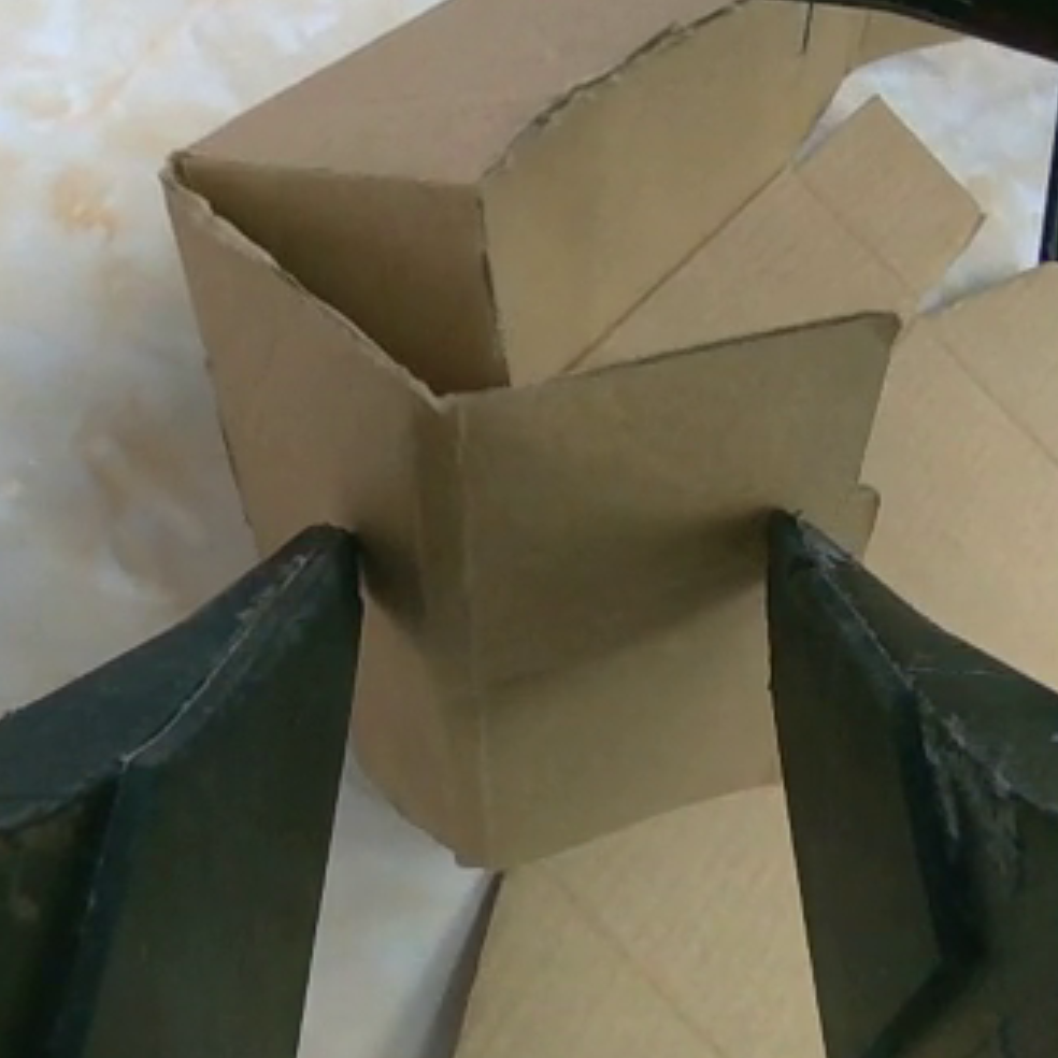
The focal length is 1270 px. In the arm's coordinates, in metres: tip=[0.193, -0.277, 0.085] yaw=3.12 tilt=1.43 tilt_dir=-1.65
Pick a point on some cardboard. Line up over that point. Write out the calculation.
Cardboard: pixel (643, 1017)
Spot straight below the gripper: (556, 554)
Gap right in the picture ≈ 0.051 m
Gap up in the picture ≈ -0.042 m
Picture right, in the arm's axes = (cos(yaw), sin(yaw)) = (cos(3.12), sin(3.12)) = (-1.000, 0.022)
Picture up, in the arm's axes = (-sin(yaw), cos(yaw)) = (-0.022, -1.000)
Move = gap right × picture right + gap up × picture up = 0.051 × (-1.000, 0.022) + (-0.042) × (-0.022, -1.000) = (-0.050, 0.043) m
New position = tip + move = (0.193, -0.277) + (-0.050, 0.043) = (0.143, -0.234) m
Distance to move = √((-0.050)² + 0.043²) = 0.066 m
Lined up already (within 0.02 m)? 0.066 ≥ 0.02, so no
